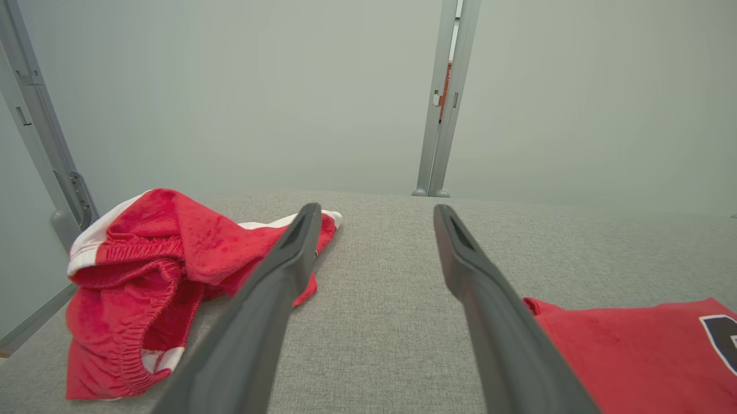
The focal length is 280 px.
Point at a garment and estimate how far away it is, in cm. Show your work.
Location: (164, 255)
Opposite edges: (86, 229), (193, 316)
Size in pixels = √((193 - 86)² + (316 - 229)²) = 138 px
True size ≈ 10.4 cm
Depth = focal length × true size / size in pixels = 280 × 10.4 / 138 = 21.1 cm
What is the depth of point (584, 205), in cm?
80.7
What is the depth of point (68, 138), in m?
0.741
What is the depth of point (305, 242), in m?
0.086
